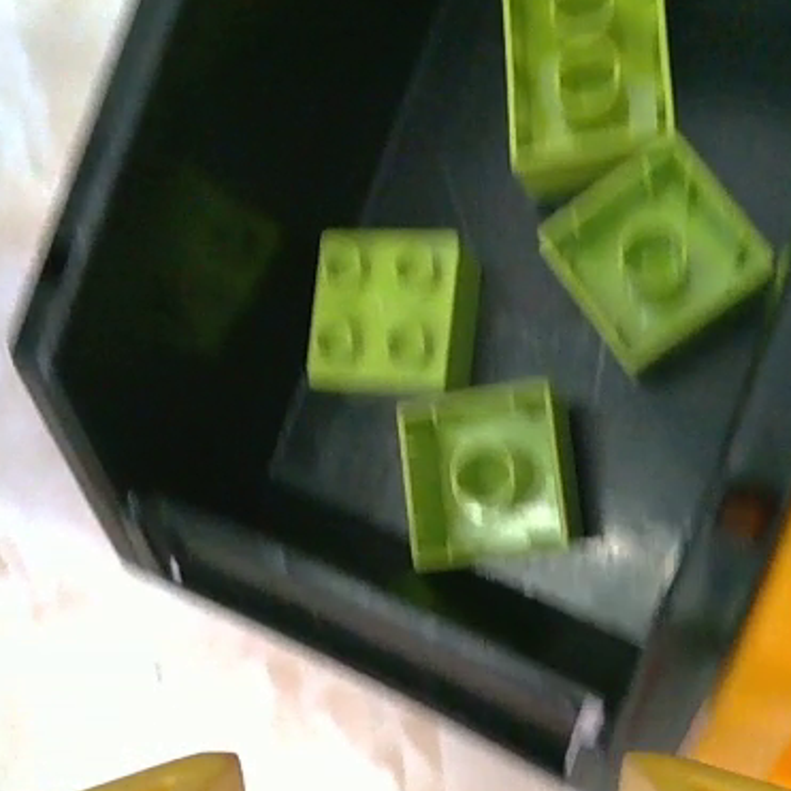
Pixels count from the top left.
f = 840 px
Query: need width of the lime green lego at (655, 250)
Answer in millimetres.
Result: 33
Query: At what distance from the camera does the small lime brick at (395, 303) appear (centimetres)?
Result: 17.7
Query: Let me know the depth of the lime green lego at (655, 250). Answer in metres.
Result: 0.159
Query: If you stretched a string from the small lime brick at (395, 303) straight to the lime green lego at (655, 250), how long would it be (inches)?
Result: 2.1
